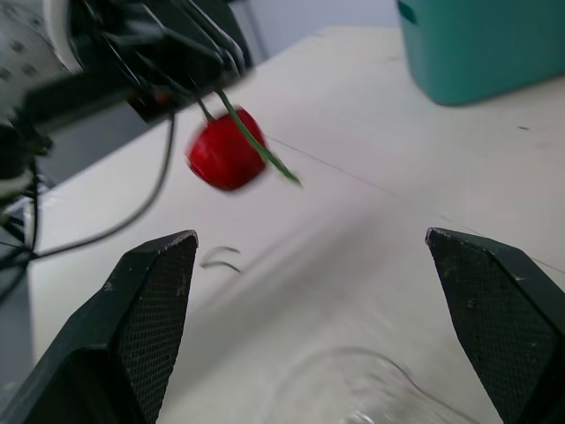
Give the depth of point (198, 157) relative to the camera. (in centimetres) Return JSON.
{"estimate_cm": 12.2}
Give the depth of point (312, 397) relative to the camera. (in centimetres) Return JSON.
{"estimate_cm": 24.6}
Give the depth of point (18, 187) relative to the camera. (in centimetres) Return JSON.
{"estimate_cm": 25.5}
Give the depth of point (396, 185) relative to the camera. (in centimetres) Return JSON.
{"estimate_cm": 37.6}
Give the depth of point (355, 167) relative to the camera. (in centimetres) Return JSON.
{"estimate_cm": 42.4}
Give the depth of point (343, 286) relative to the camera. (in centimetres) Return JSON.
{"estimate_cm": 30.4}
